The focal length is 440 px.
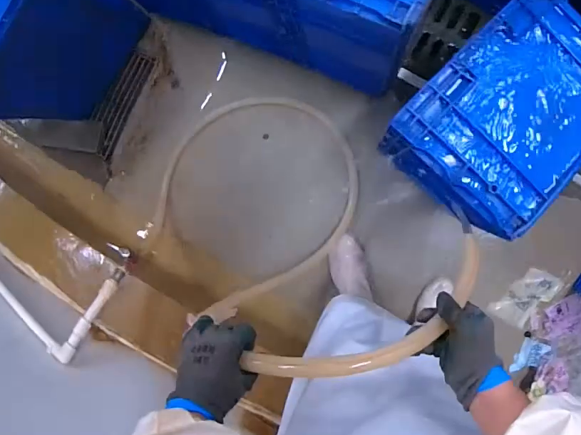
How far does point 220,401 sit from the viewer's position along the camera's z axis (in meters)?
0.428

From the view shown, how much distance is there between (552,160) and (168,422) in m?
0.632

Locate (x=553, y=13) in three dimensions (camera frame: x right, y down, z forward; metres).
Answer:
(0.395, -0.343, 0.553)

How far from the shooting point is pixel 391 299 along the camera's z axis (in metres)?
1.231

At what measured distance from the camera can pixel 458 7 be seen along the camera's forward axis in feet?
3.641

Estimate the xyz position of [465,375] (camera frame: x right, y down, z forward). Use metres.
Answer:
(0.179, 0.168, 0.413)

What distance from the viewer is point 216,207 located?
1.196 m

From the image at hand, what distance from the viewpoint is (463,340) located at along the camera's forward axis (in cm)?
43.3

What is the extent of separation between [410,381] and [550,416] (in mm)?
276

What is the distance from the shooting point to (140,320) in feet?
3.643

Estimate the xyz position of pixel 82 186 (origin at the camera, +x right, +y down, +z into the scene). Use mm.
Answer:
(-690, -107, 1312)

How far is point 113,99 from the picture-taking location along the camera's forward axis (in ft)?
4.286

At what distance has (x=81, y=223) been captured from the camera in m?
1.243

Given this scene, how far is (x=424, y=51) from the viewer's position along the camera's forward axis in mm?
1128
